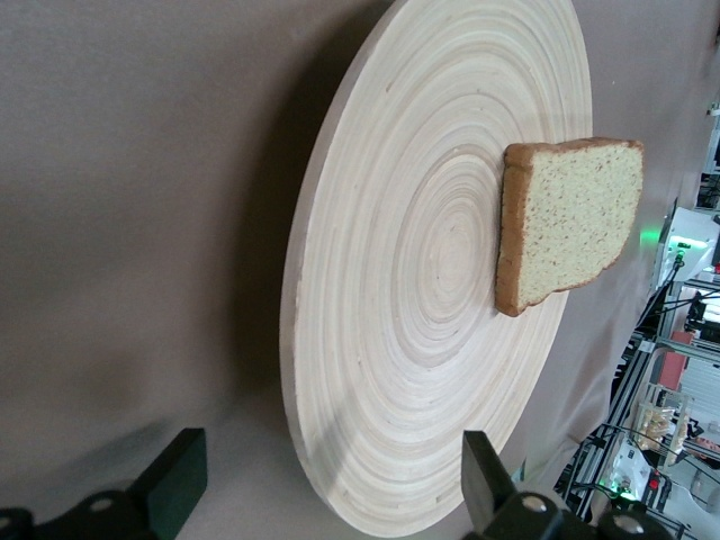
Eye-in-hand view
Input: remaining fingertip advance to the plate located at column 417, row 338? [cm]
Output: 8.4
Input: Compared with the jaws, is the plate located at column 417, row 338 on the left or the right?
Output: right
